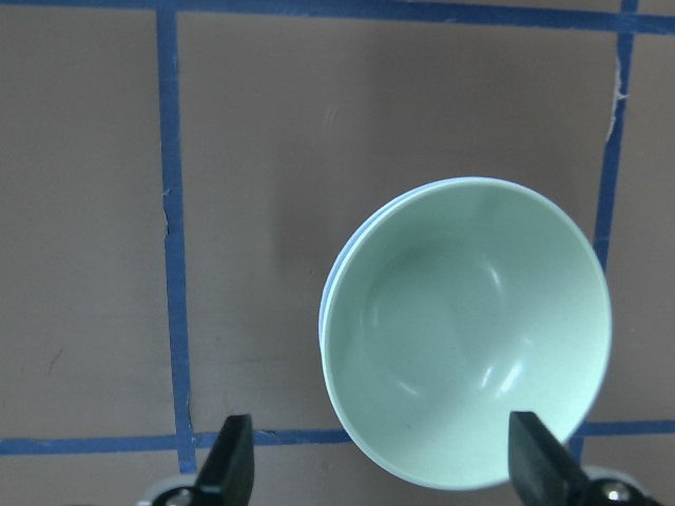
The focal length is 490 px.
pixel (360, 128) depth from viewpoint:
26.2cm
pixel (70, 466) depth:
28.4cm
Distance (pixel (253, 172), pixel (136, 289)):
9.1cm
